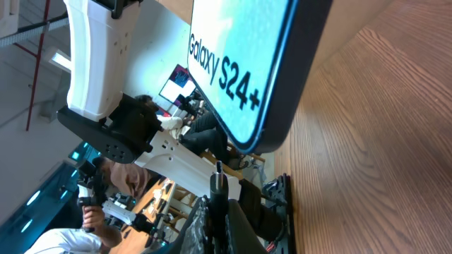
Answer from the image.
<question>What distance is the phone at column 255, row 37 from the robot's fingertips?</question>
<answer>About 71 millimetres.</answer>
